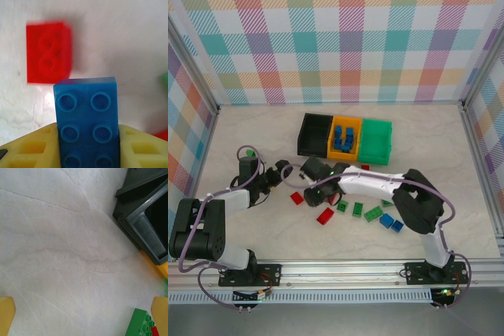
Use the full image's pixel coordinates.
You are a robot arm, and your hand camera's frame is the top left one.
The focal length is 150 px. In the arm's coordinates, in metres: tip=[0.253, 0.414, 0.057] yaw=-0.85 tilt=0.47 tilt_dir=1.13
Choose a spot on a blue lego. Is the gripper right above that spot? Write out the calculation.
Blue lego: pixel (86, 113)
Where the gripper would land: (89, 132)
Error right in the picture: about 0.002 m
Error up in the picture: about 0.018 m
Picture right, in the arm's axes = (cos(yaw), sin(yaw)) = (cos(-0.85), sin(-0.85)) = (0.660, -0.751)
Picture up, in the arm's axes = (-sin(yaw), cos(yaw)) = (0.751, 0.660)
Move = error right * picture right + error up * picture up = 0.002 * (0.660, -0.751) + 0.018 * (0.751, 0.660) = (0.015, 0.010) m
Goal = tip + move = (0.253, 0.414) + (0.015, 0.010) = (0.268, 0.424) m
Distance to move = sqrt(0.015^2 + 0.010^2) = 0.018 m
Lined up (within 0.02 m)? 0.018 < 0.02, so yes
